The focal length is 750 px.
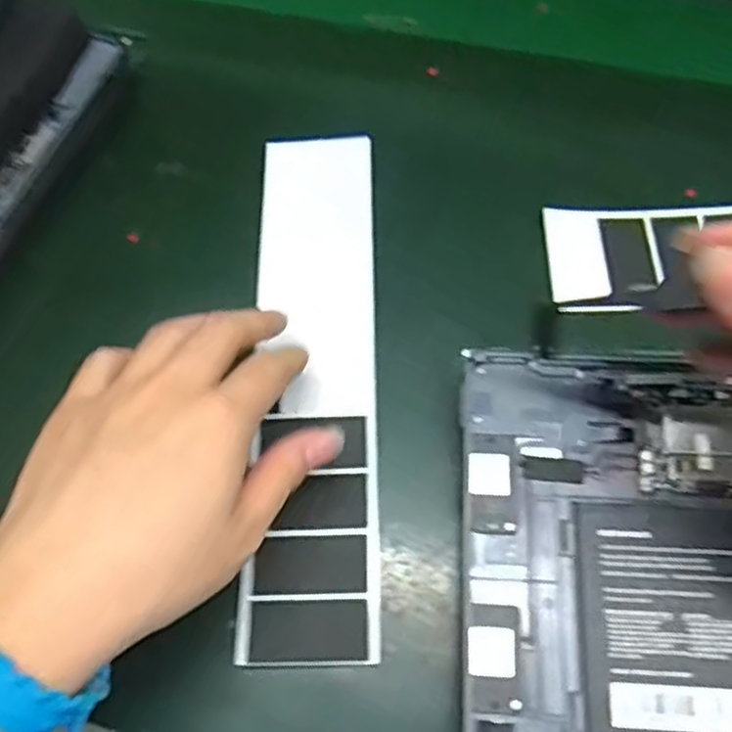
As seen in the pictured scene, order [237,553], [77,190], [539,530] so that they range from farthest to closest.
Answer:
[77,190] → [539,530] → [237,553]

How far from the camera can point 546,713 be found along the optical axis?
0.880ft

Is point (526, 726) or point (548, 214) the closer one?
point (526, 726)

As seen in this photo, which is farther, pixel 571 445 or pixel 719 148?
pixel 719 148

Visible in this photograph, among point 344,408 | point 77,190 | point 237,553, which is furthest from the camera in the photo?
point 77,190

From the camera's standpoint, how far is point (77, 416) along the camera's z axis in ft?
0.89

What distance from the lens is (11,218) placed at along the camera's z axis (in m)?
0.37

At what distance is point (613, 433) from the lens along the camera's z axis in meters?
0.31

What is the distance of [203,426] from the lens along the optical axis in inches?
10.01

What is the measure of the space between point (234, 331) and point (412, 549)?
0.12 meters

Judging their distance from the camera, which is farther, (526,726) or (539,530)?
(539,530)

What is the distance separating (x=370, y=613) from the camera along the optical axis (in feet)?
1.01

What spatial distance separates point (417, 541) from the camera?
1.049 ft

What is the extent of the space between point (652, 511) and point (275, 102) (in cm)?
28.6

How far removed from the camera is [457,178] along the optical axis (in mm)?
406

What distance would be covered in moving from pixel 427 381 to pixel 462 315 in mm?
40

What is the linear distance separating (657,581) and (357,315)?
176 mm

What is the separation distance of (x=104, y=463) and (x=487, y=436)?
0.494ft

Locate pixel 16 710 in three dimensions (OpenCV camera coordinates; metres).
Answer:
(-0.103, 0.102, 0.220)

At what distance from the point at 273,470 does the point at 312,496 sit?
5.2 centimetres

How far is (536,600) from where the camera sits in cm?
28.6

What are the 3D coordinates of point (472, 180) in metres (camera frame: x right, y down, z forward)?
(0.058, -0.101, 0.405)

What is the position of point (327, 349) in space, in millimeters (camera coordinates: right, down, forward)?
(-18, -8, 356)
